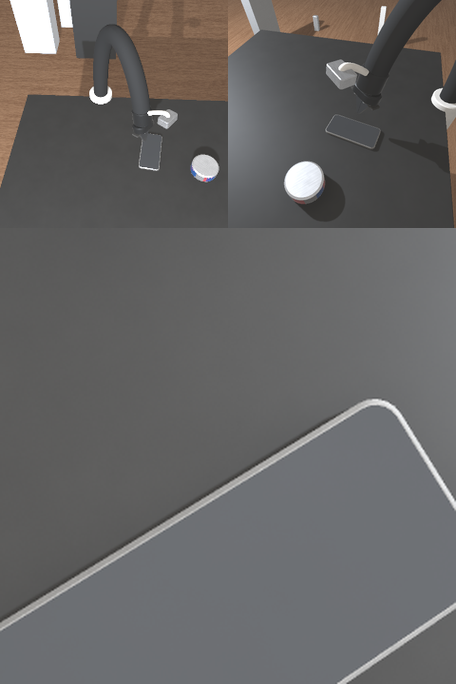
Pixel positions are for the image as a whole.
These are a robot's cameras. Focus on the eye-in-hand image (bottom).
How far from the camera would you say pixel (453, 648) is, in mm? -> around 192 mm
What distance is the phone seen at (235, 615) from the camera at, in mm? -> around 187 mm
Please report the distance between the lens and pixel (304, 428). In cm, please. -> around 19.7 cm
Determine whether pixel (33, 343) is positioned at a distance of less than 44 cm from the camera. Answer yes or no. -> yes
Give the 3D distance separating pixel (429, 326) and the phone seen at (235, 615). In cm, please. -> around 10.9 cm
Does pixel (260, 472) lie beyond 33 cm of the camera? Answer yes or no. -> no
